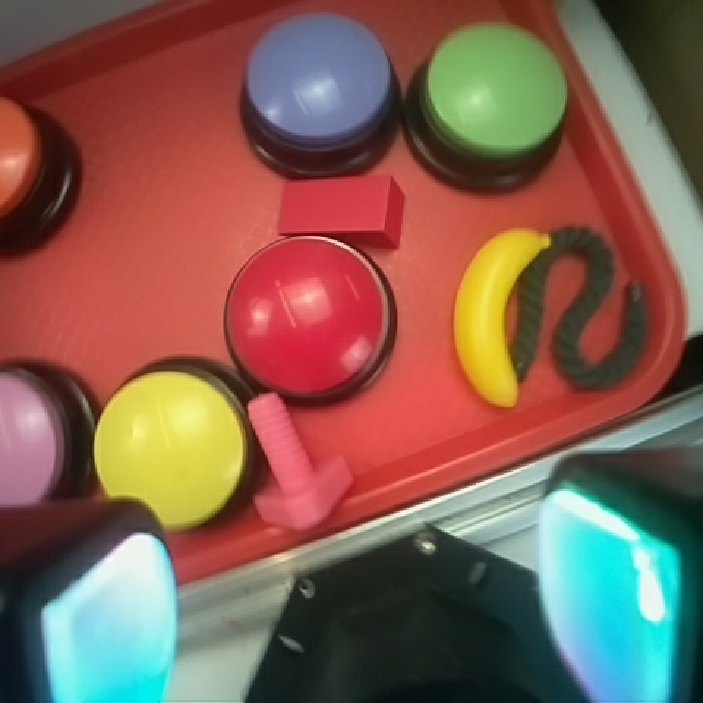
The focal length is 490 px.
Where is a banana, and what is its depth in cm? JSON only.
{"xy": [486, 311], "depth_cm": 23.1}
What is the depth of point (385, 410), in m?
0.246
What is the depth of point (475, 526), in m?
0.234
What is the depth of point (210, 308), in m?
0.250
